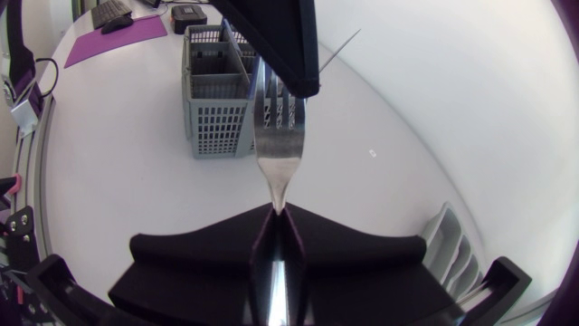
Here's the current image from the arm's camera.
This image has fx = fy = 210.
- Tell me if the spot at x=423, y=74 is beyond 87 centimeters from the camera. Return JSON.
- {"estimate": false}
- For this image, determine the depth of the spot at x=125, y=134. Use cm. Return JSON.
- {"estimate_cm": 26.7}
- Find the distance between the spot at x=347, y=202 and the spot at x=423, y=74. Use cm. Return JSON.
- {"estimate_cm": 47.4}
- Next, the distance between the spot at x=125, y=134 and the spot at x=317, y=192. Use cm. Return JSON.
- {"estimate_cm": 33.2}
